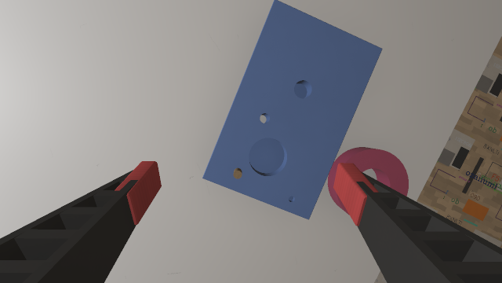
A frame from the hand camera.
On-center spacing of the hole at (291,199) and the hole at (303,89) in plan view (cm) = 9
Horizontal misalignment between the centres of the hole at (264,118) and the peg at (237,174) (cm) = 5
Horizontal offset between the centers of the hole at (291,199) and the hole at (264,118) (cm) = 7
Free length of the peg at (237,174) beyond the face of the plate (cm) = 1
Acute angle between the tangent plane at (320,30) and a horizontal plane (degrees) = 0
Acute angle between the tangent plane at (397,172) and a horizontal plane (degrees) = 0
